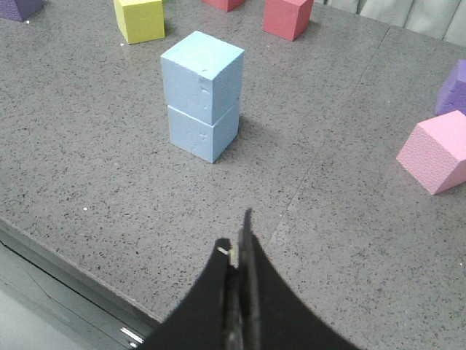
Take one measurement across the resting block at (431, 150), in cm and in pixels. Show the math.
Actual span ≈ 8.3 cm
Endpoints: (431, 119), (431, 193)
Span in the image = 193 - 119 = 74 px
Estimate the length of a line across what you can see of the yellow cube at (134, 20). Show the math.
Actual span ≈ 7.3 cm
Endpoints: (117, 22), (163, 19)
Span in the image = √((163 - 117)² + (22 - 19)²) = 46 px
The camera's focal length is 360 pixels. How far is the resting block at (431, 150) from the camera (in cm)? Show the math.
Depth = focal length × actual span / span in the image = 360 × 8.3 / 74 = 40.4 cm
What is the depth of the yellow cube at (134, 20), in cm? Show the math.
Depth = focal length × actual span / span in the image = 360 × 7.3 / 46 = 57.1 cm
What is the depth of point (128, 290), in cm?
31.6
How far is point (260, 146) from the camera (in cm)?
43.9
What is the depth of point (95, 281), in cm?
32.0
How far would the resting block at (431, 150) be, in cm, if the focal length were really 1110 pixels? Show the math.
Depth = focal length × actual span / span in the image = 1110 × 8.3 / 74 = 124.5 cm
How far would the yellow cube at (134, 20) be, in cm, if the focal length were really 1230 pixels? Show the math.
Depth = focal length × actual span / span in the image = 1230 × 7.3 / 46 = 195.2 cm
